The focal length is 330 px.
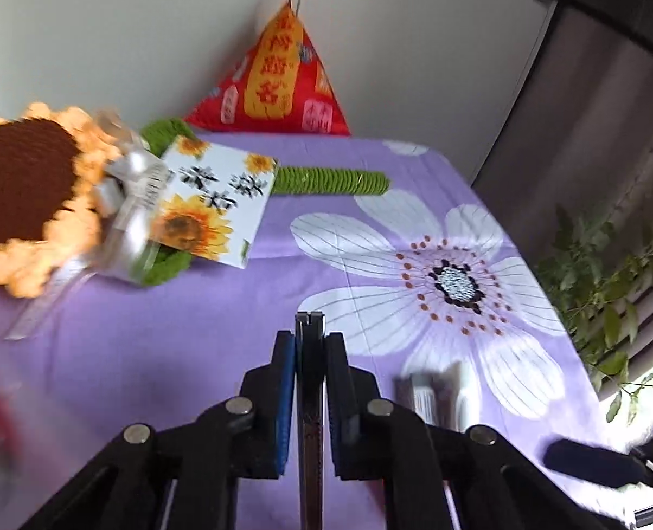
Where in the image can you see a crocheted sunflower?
(12, 198)

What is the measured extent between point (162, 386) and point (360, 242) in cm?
17.7

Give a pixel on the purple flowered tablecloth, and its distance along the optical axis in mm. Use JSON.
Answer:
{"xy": [183, 338], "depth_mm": 177}

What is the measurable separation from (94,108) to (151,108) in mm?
101

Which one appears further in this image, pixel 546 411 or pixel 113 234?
pixel 546 411

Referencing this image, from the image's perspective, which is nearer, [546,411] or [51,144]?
[51,144]

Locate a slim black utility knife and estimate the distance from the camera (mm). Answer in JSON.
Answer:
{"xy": [311, 425], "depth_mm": 105}

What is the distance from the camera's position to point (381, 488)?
0.147m

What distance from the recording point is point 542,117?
0.613m

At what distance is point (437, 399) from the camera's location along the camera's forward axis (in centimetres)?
17.9

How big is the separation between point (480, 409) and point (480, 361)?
0.122 feet

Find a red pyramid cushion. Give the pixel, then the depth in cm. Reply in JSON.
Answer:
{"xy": [280, 84], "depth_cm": 35.6}

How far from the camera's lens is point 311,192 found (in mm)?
278

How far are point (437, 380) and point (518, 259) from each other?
185 millimetres

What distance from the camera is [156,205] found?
0.178m

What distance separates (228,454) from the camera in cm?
6.1

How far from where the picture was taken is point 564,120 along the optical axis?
0.559 metres

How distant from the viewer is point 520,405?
19.6cm

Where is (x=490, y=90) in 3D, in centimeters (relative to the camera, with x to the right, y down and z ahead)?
(36.2, -37.9, 59.2)

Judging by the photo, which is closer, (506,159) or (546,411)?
(546,411)

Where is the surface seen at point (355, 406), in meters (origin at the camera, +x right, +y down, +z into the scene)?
(0.008, 0.037, 0.081)

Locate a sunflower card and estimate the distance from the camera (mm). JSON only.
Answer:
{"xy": [215, 206], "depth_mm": 215}
